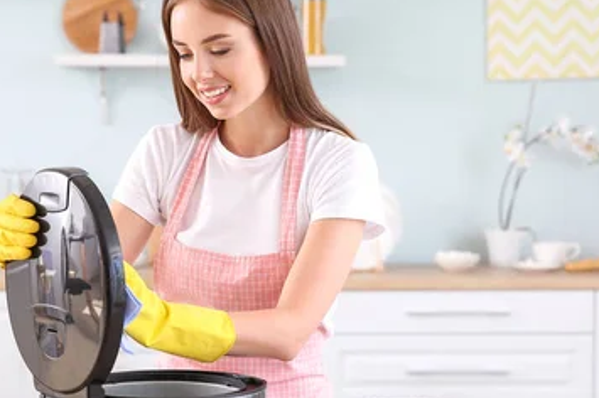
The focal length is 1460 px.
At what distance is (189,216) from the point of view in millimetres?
2194

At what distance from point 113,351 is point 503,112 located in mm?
3341

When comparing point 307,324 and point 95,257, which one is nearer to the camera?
point 95,257

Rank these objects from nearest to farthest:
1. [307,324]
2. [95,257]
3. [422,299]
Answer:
1. [95,257]
2. [307,324]
3. [422,299]

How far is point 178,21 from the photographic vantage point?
2.01m

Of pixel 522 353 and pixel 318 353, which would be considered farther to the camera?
pixel 522 353

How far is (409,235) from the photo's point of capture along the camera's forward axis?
4.72 metres

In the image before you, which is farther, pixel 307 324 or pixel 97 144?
pixel 97 144

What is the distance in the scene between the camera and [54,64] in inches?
183

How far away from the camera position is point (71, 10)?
15.1 feet

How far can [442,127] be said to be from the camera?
472 centimetres

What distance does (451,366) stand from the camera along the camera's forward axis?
4188 mm

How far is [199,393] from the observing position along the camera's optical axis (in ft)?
5.68

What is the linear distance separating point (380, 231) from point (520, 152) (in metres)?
2.50

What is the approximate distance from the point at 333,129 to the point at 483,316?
2.14 m

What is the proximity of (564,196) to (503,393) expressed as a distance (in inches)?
31.9

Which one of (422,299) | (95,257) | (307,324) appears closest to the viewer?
(95,257)

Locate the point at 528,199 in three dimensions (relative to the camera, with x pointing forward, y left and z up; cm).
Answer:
(472, -74, 0)

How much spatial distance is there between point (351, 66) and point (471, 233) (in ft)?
2.17

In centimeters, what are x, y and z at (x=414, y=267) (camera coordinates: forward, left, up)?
(462, -36, -22)

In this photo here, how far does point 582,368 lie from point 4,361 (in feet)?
5.44

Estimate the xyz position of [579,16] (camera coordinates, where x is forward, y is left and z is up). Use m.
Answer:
(4.69, -0.89, 0.58)

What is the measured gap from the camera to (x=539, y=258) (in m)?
4.45
